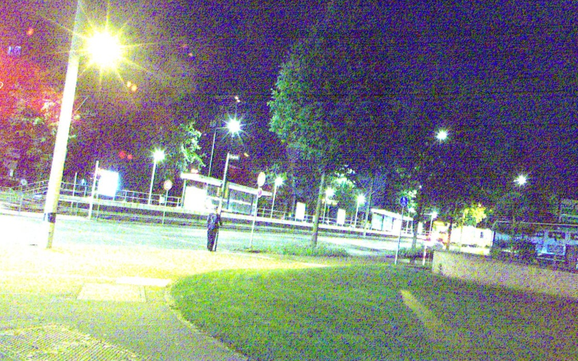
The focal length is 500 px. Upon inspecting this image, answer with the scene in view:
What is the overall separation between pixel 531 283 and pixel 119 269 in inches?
307

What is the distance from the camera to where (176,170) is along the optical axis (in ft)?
201

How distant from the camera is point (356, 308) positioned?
6431mm

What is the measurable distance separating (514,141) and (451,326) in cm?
6157

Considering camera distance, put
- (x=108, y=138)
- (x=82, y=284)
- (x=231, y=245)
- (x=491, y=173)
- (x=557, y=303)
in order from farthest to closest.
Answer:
(x=108, y=138) → (x=491, y=173) → (x=231, y=245) → (x=82, y=284) → (x=557, y=303)

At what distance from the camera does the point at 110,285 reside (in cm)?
850

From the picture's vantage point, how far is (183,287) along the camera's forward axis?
28.3 feet

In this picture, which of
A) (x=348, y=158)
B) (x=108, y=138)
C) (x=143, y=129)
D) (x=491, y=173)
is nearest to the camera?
(x=348, y=158)

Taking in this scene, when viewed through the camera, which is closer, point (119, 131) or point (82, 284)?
point (82, 284)

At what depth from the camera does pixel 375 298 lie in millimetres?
6731

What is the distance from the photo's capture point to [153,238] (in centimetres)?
2299

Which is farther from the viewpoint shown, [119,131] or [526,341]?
[119,131]

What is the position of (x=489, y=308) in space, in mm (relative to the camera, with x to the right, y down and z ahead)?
(2540, 1554, 6214)

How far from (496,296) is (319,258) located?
14.6 metres

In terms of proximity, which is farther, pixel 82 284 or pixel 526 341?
pixel 82 284

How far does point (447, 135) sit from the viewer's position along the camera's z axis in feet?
120

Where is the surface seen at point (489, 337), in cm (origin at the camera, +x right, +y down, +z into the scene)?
(223, 167, 542)

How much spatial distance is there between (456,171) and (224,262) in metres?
23.5

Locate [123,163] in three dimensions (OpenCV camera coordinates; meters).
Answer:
(-21.14, -1.96, 65.49)

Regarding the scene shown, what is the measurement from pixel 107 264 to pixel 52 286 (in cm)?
329

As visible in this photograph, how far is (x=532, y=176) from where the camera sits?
57.7m

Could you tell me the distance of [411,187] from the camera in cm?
3775

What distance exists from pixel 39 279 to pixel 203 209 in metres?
42.6
